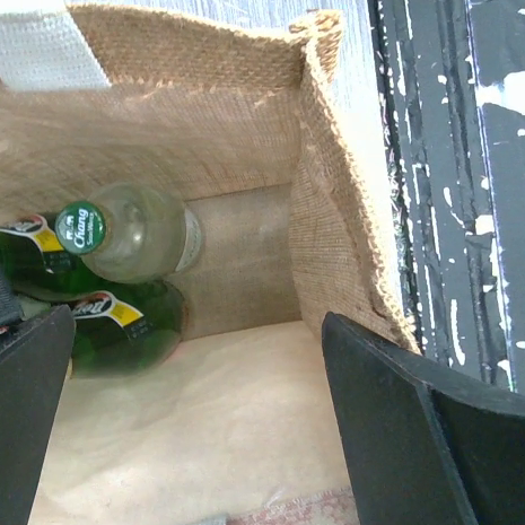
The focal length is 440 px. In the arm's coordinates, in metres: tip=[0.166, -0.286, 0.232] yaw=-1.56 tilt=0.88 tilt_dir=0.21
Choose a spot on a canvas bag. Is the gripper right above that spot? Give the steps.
Canvas bag: at (217, 114)
Going straight down, the gripper lands at: (261, 282)
Error right in the picture ~ 0.001 m
Error up in the picture ~ 0.076 m
Picture right, in the arm's axes = (cos(yaw), sin(yaw)) = (cos(-1.56), sin(-1.56)) = (0.011, -1.000)
Picture up, in the arm's axes = (-sin(yaw), cos(yaw)) = (1.000, 0.011)
Move = error right * picture right + error up * picture up = 0.001 * (0.011, -1.000) + 0.076 * (1.000, 0.011) = (0.076, 0.000) m
Goal = tip + move = (0.166, -0.286) + (0.076, 0.000) = (0.242, -0.286) m
Distance to move = sqrt(0.076**2 + 0.000**2) = 0.076 m
Lined up (within 0.02 m)? 0.076 >= 0.02, so no
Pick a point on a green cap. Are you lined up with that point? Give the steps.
Green cap: at (81, 221)
Going straight down, the gripper lands at: (261, 282)
Error right in the picture ~ -0.070 m
Error up in the picture ~ 0.037 m
Picture right, in the arm's axes = (cos(yaw), sin(yaw)) = (cos(-1.56), sin(-1.56)) = (0.011, -1.000)
Picture up, in the arm's axes = (-sin(yaw), cos(yaw)) = (1.000, 0.011)
Move = error right * picture right + error up * picture up = -0.070 * (0.011, -1.000) + 0.037 * (1.000, 0.011) = (0.036, 0.070) m
Goal = tip + move = (0.166, -0.286) + (0.036, 0.070) = (0.202, -0.216) m
Distance to move = sqrt(0.036**2 + 0.070**2) = 0.079 m
Lined up (within 0.02 m)? 0.079 >= 0.02, so no
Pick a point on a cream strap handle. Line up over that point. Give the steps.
Cream strap handle: at (26, 37)
Going straight down, the gripper lands at: (261, 282)
Error right in the picture ~ -0.051 m
Error up in the picture ~ 0.089 m
Picture right, in the arm's axes = (cos(yaw), sin(yaw)) = (cos(-1.56), sin(-1.56)) = (0.011, -1.000)
Picture up, in the arm's axes = (-sin(yaw), cos(yaw)) = (1.000, 0.011)
Move = error right * picture right + error up * picture up = -0.051 * (0.011, -1.000) + 0.089 * (1.000, 0.011) = (0.088, 0.052) m
Goal = tip + move = (0.166, -0.286) + (0.088, 0.052) = (0.254, -0.234) m
Distance to move = sqrt(0.088**2 + 0.052**2) = 0.102 m
Lined up before moving (within 0.02 m)? 0.102 >= 0.02, so no
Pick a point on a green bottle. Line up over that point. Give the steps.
Green bottle: at (41, 271)
Going straight down, the gripper lands at: (261, 282)
Error right in the picture ~ -0.122 m
Error up in the picture ~ 0.010 m
Picture right, in the arm's axes = (cos(yaw), sin(yaw)) = (cos(-1.56), sin(-1.56)) = (0.011, -1.000)
Picture up, in the arm's axes = (-sin(yaw), cos(yaw)) = (1.000, 0.011)
Move = error right * picture right + error up * picture up = -0.122 * (0.011, -1.000) + 0.010 * (1.000, 0.011) = (0.009, 0.122) m
Goal = tip + move = (0.166, -0.286) + (0.009, 0.122) = (0.175, -0.164) m
Distance to move = sqrt(0.009**2 + 0.122**2) = 0.122 m
Lined up before moving (within 0.02 m)? 0.122 >= 0.02, so no
